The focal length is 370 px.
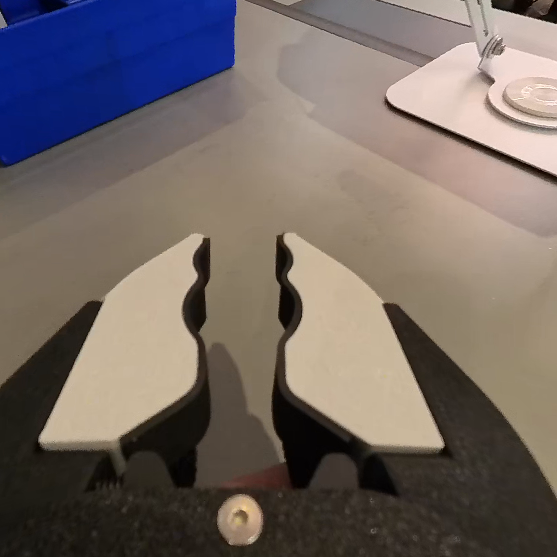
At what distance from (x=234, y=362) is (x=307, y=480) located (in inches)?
2.66

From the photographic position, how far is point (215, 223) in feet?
0.881

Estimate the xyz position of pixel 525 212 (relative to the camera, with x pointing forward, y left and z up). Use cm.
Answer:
(27.3, -16.9, 4.7)

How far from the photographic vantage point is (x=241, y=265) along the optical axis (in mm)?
247

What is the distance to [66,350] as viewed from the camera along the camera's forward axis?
2.98 inches

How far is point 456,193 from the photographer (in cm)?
28.6

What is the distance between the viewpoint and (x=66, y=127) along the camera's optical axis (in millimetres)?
322

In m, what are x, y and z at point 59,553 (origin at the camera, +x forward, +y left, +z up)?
(0.045, 0.028, -0.034)

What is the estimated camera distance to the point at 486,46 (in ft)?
1.181

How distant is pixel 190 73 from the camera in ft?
1.232

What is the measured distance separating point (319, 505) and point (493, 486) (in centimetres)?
2.9

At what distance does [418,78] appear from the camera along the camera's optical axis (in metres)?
0.376

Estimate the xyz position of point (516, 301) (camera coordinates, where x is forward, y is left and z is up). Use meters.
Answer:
(0.232, -0.137, -0.012)

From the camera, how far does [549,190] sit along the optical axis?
285 millimetres
